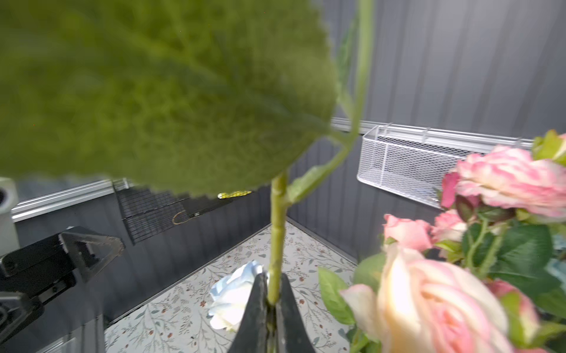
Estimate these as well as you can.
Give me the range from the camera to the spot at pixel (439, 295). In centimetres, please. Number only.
11
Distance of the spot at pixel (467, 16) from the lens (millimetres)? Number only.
379
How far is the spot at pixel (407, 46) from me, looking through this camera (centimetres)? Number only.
46
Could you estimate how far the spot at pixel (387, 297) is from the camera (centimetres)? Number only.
11
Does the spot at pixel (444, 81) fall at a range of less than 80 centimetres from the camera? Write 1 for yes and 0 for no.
1
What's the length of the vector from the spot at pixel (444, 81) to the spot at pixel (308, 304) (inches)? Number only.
25
